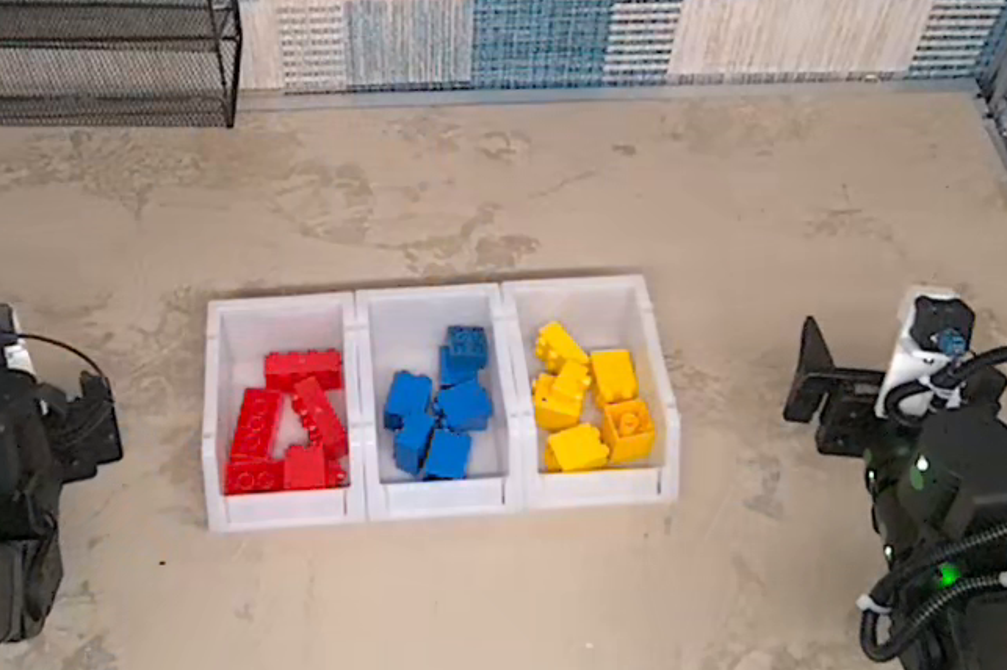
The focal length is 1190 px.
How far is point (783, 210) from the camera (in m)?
1.15
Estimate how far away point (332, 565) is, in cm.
91.0
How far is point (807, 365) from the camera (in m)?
0.83
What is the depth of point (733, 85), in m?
1.26
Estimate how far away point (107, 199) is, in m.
1.16
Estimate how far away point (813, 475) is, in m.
0.96
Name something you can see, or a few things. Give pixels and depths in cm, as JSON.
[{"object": "red wide brick", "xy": [285, 370], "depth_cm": 99.5}, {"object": "red long brick tall", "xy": [252, 467], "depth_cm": 94.2}]
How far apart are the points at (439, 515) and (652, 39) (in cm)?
56.7
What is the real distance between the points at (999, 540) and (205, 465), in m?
0.54
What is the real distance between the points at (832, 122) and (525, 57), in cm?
31.9
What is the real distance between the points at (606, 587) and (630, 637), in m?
0.04
